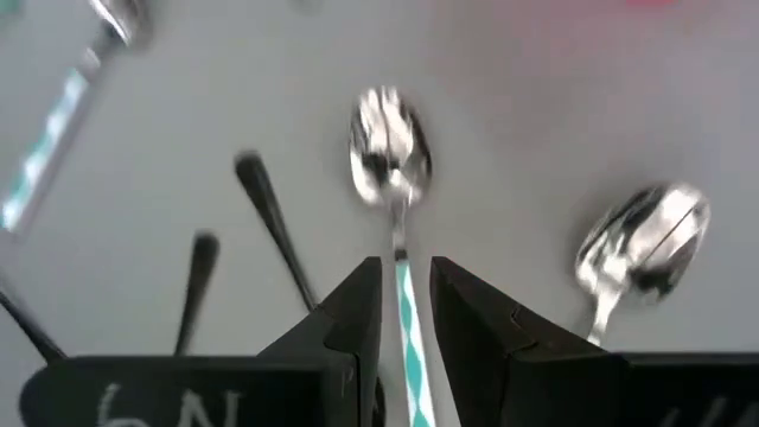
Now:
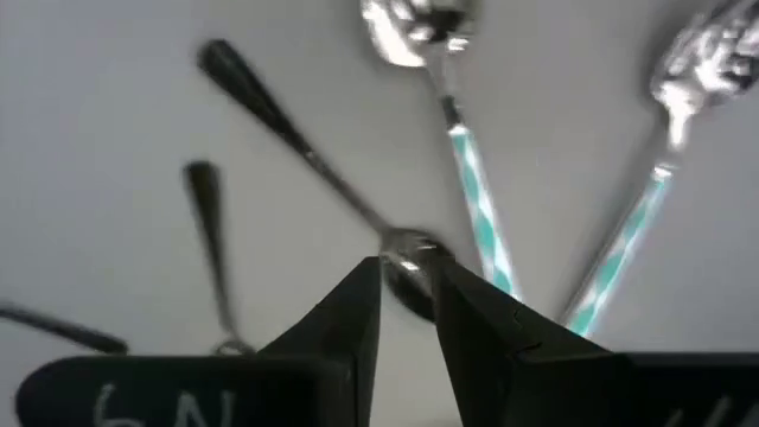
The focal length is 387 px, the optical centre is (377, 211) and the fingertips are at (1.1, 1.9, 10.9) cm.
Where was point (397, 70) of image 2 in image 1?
[368, 206]
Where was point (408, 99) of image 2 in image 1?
[371, 230]
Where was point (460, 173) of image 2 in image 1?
[400, 303]
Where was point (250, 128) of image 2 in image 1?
[252, 221]
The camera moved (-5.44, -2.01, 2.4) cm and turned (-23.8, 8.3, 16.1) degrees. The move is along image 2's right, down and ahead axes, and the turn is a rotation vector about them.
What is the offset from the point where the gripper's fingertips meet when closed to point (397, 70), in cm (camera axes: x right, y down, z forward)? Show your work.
Same point in image 1: (368, 206)
Lens distortion: small
Corrected for the turn = (368, 206) rotated by (23.8, -8.3, -16.1) degrees = (282, 47)
Parallax in x = 282 − 397 = -115 px
Pixels from centre = 282 − 377 = -95 px
Depth = (focal length × move right − pixels from centre × move ahead) ÷ parallax = (387 × (-5.44) − (-95) × 2.4) ÷ (-115) = (-2105.28 − (-228)) ÷ (-115) = -1877.28 ÷ (-115) = 16.3 cm
Right of the camera = (x − centre x) × depth ÷ focal length = (397 − 377) × 16.3 ÷ 387 = 0.8 cm
Down from the camera = (y − centre y) × depth ÷ focal length = (70 − 211) × 16.3 ÷ 387 = -5.9 cm
From the fingertips = (right, down, depth) − fingertips = (0.8, -5.9, 16.3) − (1.1, 1.9, 10.9) = (-0.3, -7.8, 5.4) cm
Between the fingers? no
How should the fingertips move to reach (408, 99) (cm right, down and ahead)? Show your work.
Same point in image 1: (371, 230)
Lens distortion: small
Corrected for the turn = (371, 230) rotated by (23.8, -8.3, -16.1) degrees = (294, 73)
Parallax in x = 294 − 408 = -114 px
Pixels from centre = 294 − 377 = -83 px
Depth = (focal length × move right − pixels from centre × move ahead) ÷ parallax = (387 × (-5.44) − (-83) × 2.4) ÷ (-114) = (-2105.28 − (-199.2)) ÷ (-114) = -1906.08 ÷ (-114) = 16.7 cm
Right of the camera = (x − centre x) × depth ÷ focal length = (408 − 377) × 16.7 ÷ 387 = 1.3 cm
Down from the camera = (y − centre y) × depth ÷ focal length = (99 − 211) × 16.7 ÷ 387 = -4.8 cm
From the fingertips = (right, down, depth) − fingertips = (1.3, -4.8, 16.7) − (1.1, 1.9, 10.9) = (0.2, -6.7, 5.8) cm
Between the fingers? no
